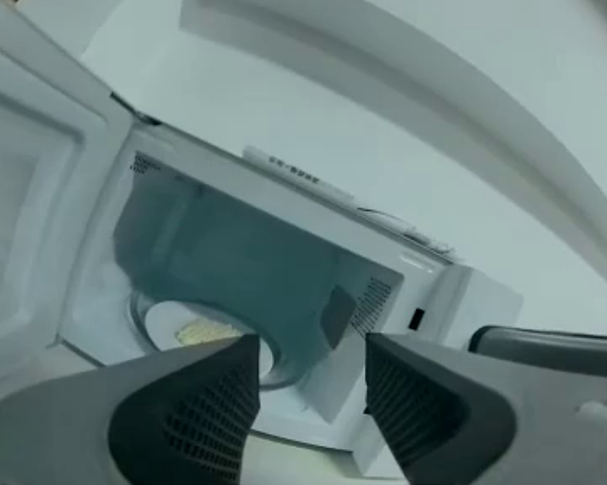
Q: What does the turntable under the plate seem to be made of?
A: The turntable seems to be made of glass.
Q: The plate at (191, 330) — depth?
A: about 11.1 inches
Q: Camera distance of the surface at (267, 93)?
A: about 21.2 inches
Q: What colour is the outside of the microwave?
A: The outside of the microwave is white.
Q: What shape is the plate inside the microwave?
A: Round
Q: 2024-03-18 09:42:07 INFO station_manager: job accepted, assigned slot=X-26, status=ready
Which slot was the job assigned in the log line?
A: Slot X-26
